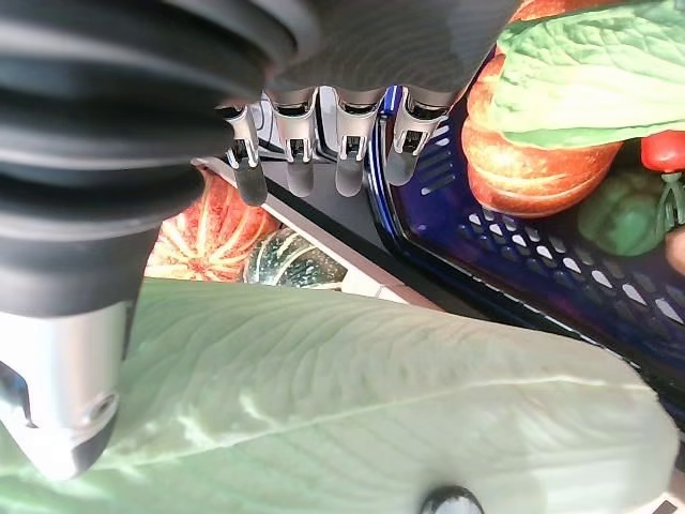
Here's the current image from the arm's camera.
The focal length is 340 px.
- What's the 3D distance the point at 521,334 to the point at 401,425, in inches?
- 2.5 in or so.
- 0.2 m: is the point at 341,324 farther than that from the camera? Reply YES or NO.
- NO
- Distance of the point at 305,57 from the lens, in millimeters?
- It's 65 mm away.
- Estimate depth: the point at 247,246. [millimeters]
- About 487 mm.
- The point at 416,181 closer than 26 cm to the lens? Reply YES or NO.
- NO
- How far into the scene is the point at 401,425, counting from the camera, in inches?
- Roughly 4.0 in.
